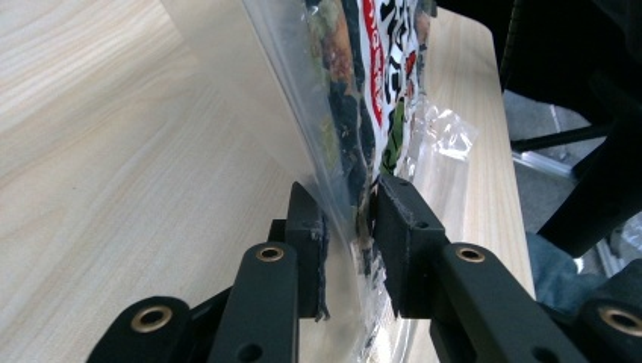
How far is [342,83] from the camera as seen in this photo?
0.085 m

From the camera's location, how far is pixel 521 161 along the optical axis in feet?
4.070

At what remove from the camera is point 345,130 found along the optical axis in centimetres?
8.9

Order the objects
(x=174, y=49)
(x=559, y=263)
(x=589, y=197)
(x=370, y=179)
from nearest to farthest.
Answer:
(x=370, y=179), (x=174, y=49), (x=559, y=263), (x=589, y=197)

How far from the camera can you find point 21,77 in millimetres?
188

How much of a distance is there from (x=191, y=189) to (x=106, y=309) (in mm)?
64

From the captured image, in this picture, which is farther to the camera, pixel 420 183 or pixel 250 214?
pixel 420 183

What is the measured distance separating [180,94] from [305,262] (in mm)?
175

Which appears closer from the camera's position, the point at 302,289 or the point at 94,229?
the point at 302,289

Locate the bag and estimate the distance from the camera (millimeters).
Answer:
(356, 97), 90 millimeters

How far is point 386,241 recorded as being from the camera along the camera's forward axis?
9.1 cm

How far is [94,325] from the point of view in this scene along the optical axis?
12.4cm

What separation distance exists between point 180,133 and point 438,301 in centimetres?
16.7

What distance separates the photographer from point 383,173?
11.4 cm

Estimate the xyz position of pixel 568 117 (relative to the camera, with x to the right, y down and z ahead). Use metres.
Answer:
(1.165, -0.298, 1.519)

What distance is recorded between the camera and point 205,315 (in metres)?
0.062

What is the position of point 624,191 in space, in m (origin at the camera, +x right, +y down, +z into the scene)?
(0.312, 0.011, 0.333)

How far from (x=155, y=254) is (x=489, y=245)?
7.06 inches
